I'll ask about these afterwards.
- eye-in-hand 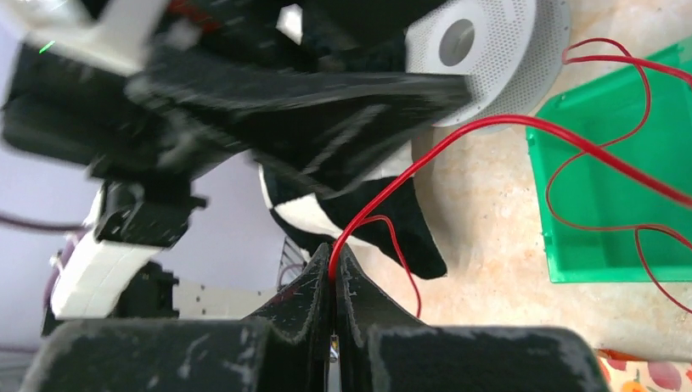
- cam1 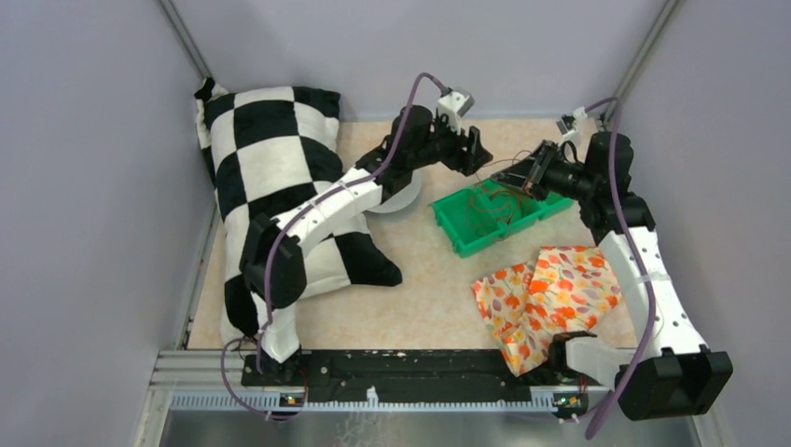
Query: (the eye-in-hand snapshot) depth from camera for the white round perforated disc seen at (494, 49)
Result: 38.6 cm
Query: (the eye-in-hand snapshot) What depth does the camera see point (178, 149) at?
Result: 22.0 cm
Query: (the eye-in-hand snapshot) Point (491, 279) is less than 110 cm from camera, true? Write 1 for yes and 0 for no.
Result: 1
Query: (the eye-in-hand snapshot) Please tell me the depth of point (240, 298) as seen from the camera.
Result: 58.5 cm
